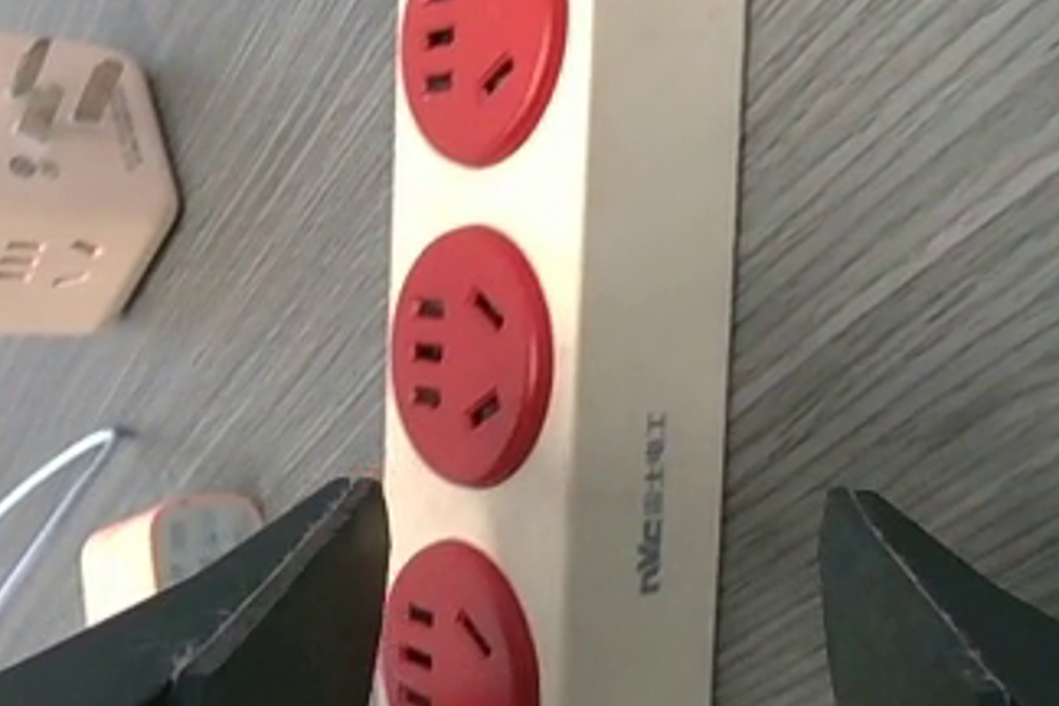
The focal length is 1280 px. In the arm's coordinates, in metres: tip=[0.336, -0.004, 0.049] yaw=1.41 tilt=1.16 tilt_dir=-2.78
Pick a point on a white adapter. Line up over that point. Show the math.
White adapter: pixel (24, 201)
Going straight down, the gripper lands at: (803, 507)
Offset right in the image ≈ -0.196 m
Offset up in the image ≈ 0.060 m
Image right, in the arm's axes = (cos(yaw), sin(yaw)) = (cos(1.41), sin(1.41)) = (0.160, 0.987)
Image up, in the arm's axes = (-sin(yaw), cos(yaw)) = (-0.987, 0.160)
Move = offset right × image right + offset up × image up = -0.196 × (0.160, 0.987) + 0.060 × (-0.987, 0.160) = (-0.091, -0.184) m
New position = tip + move = (0.336, -0.004) + (-0.091, -0.184) = (0.245, -0.188) m
Length of the move = √((-0.091)² + (-0.184)²) = 0.205 m
Already lined up (within 0.02 m)? 0.205 ≥ 0.02, so no
